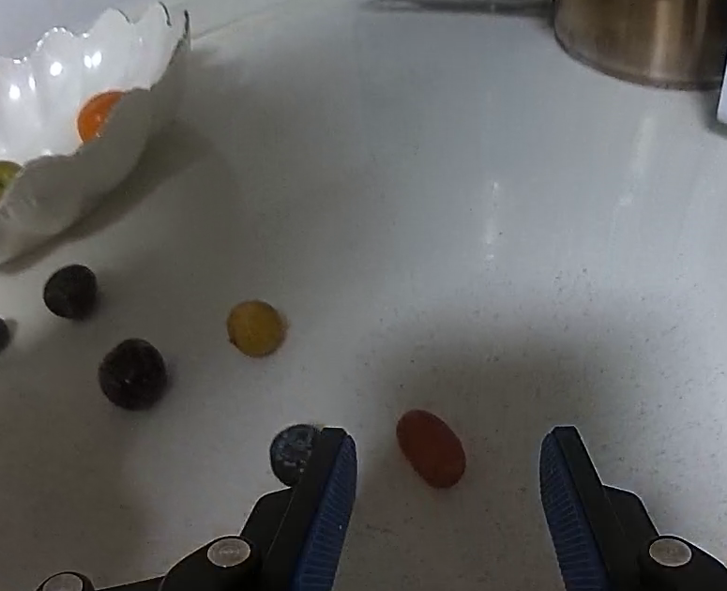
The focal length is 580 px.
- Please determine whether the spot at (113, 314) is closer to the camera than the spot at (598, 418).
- Nope.
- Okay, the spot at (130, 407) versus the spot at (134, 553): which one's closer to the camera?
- The spot at (134, 553).
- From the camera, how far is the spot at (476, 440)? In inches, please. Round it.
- 8 inches.
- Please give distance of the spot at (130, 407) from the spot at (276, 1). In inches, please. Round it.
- 18 inches.
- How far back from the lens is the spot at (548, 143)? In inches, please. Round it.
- 12 inches.
